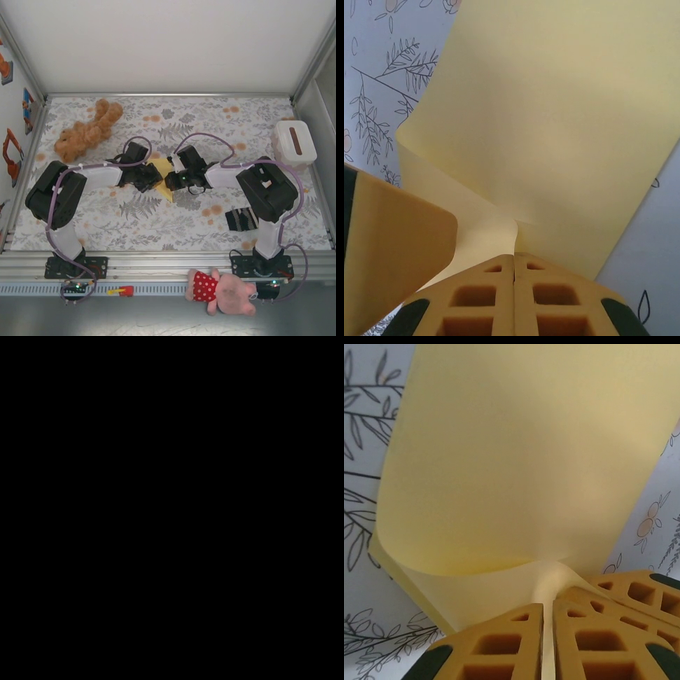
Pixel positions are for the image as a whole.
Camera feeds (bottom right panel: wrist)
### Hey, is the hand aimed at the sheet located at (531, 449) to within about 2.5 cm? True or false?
false

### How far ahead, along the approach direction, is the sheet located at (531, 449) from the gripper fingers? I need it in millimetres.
11

